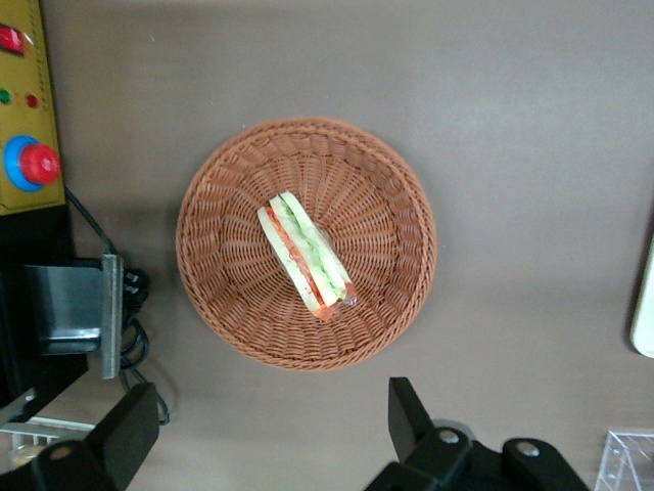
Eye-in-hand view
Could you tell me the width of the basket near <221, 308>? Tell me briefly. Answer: Just about 0.291 metres.
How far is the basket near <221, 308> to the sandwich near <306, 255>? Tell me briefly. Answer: About 0.149 metres, straight-line.
